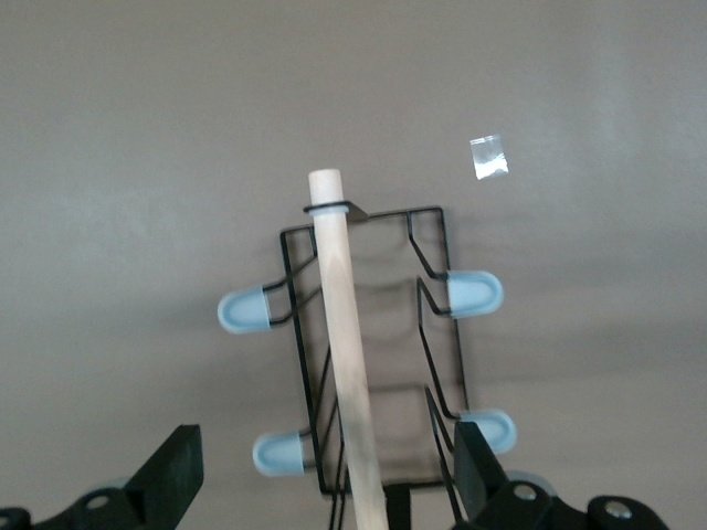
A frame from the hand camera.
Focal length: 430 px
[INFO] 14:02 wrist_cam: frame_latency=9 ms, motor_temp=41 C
the point at (443, 93) further from lens than the holder near (474, 294)
Answer: Yes
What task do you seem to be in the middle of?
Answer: I seem to be placing or removing a pale rod at a black wire rack with blue-tipped prongs.
What is the distance between the camera and the point at (609, 19) in cm?
Answer: About 31.5 centimetres from the camera.
Relative to the camera, is the point at (57, 287) nearer than the point at (500, 477)?
Answer: No
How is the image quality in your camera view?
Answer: The picture is somewhat dull and soft, with muted colours and faint reflections on the surface.
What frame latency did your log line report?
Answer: The log line reported a frame latency of 9 ms.
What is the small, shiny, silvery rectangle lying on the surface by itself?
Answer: A small piece of reflective tape or film
depth of the point at (584, 381)
Measure in cm.
Answer: Approximately 33.9 centimetres.
